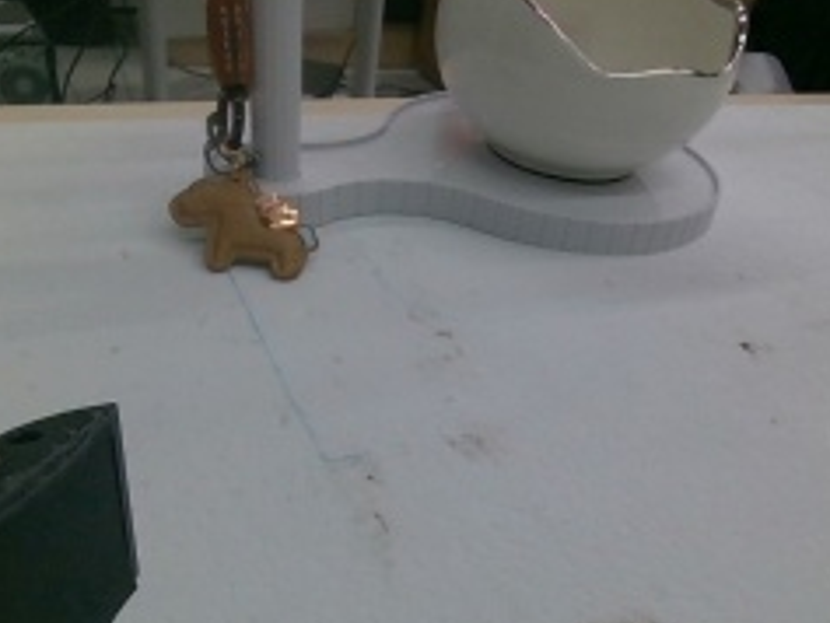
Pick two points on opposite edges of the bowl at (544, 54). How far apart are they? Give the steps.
True size ≈ 12.1 cm
Edges: (446, 78), (733, 78)
Size in pixels = 733 - 446 = 287 px
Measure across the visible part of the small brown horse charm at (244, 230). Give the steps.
True size ≈ 3.8 cm
Edges: (203, 260), (283, 203)
Size in pixels = sqrt((283 - 203)^2 + (260 - 203)^2) = 98 px
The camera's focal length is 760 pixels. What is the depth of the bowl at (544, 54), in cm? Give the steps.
Depth = focal length * true size / size in pixels = 760 * 12.1 / 287 = 32.0 cm
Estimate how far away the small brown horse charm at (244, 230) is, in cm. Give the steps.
Depth = focal length * true size / size in pixels = 760 * 3.8 / 98 = 29.5 cm
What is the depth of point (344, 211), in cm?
31.8
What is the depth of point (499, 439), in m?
0.22
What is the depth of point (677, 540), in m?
0.20
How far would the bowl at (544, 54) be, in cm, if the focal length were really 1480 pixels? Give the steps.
Depth = focal length * true size / size in pixels = 1480 * 12.1 / 287 = 62.4 cm
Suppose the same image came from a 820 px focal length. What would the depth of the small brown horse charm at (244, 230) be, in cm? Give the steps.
Depth = focal length * true size / size in pixels = 820 * 3.8 / 98 = 31.8 cm
